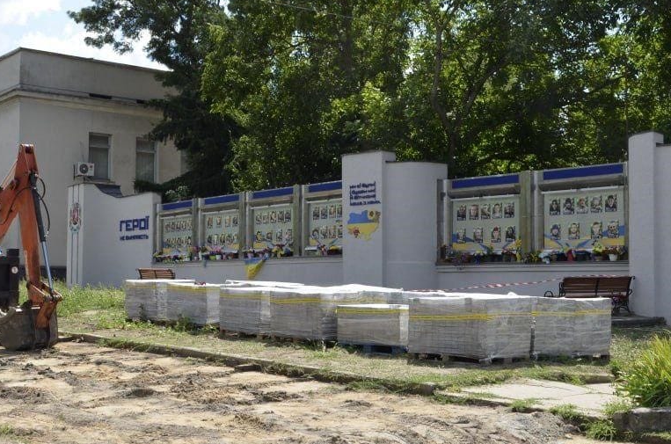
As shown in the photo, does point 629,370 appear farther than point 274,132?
No

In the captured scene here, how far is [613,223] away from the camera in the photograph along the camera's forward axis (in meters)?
19.1

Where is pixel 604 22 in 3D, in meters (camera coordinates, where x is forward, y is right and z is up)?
(24.29, 6.75, 5.01)

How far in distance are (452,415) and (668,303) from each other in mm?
10332

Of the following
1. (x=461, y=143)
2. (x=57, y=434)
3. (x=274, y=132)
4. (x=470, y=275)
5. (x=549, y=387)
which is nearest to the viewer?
(x=57, y=434)

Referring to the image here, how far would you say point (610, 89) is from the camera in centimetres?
2752

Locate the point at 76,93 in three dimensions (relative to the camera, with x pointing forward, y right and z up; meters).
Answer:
(38.02, -10.46, 5.19)

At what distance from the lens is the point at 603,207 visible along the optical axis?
19.3 m

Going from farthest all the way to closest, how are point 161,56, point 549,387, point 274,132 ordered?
point 161,56 → point 274,132 → point 549,387

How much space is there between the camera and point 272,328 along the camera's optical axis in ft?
51.3

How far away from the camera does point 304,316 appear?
15.0 metres

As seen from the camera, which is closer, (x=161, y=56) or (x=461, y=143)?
(x=461, y=143)

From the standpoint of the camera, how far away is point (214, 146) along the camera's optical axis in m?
37.6

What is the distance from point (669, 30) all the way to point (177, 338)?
590 inches

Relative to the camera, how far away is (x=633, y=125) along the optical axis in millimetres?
27856

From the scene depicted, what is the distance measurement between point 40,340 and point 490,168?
16.6 m

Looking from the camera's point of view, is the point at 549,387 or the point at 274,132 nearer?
the point at 549,387

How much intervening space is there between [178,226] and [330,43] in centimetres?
795

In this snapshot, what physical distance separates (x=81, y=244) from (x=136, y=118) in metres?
9.06

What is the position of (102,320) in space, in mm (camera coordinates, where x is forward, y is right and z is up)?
(19846, -4934, -2085)

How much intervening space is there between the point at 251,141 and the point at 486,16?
1094 centimetres

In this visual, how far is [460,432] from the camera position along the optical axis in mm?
8343

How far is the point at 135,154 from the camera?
40319 mm
